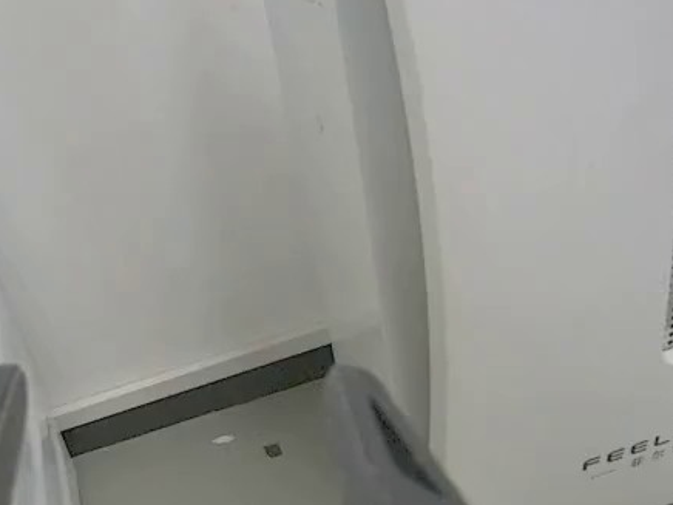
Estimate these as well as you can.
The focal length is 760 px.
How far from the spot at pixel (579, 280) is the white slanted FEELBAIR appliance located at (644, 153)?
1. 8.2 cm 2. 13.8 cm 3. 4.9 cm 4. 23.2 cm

1

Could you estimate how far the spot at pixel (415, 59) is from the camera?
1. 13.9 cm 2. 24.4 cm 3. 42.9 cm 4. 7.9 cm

3

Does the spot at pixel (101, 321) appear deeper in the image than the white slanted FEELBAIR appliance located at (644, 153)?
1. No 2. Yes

2

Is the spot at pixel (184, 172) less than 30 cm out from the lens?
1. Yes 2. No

2

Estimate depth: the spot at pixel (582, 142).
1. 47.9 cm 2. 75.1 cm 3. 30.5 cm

1

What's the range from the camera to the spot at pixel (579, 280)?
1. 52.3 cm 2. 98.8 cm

1

